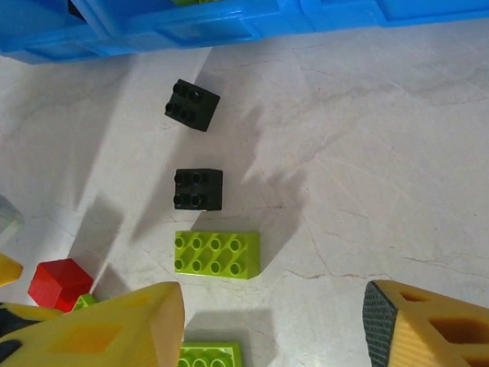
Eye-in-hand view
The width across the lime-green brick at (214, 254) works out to 1.2 inches.
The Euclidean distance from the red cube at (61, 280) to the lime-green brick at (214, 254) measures 6.2 inches.
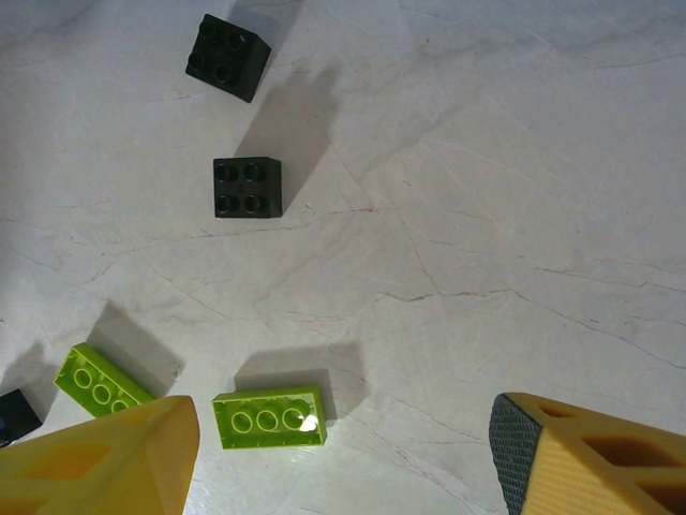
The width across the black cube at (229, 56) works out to 1.4 inches.
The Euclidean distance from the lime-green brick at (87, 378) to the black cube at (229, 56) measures 8.6 inches.
